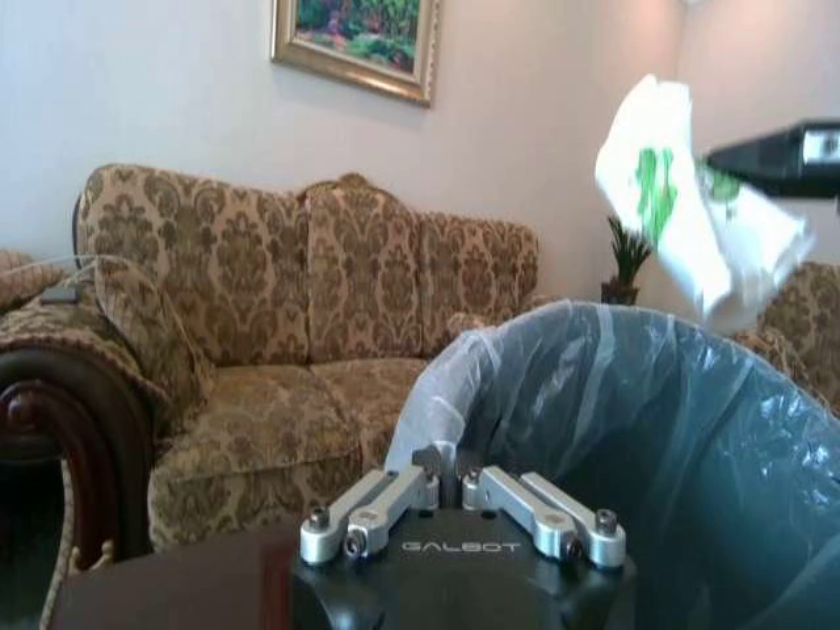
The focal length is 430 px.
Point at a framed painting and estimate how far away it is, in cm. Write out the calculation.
Location: (377, 45)
Edge pixels: (271, 39), (435, 53)
Apparent size = √((435 − 271)² + (53 − 39)²) = 165 px
Physical size ≈ 79.8 cm
Depth = focal length × physical size ÷ apparent size = 430 × 79.8 ÷ 165 = 208.0 cm
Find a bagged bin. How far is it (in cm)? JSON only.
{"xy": [646, 414], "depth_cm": 28.9}
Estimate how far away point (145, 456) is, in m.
1.00
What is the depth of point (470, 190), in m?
2.43
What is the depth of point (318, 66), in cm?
190.7
